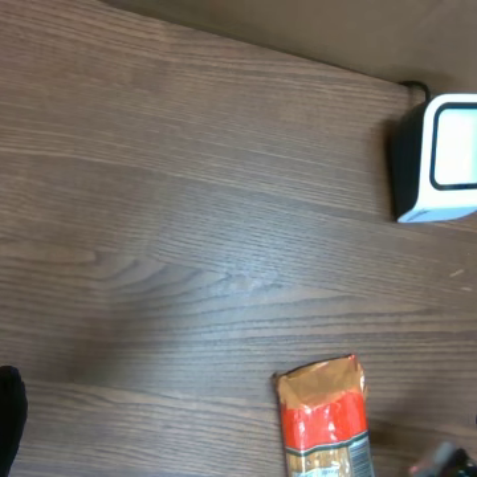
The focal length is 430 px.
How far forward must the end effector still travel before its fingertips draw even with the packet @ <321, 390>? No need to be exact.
10 in in the pointing direction.
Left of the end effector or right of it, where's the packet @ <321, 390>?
I'm going with right.
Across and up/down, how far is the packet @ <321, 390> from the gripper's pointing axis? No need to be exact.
Go 3 in to the right and 10 in down.
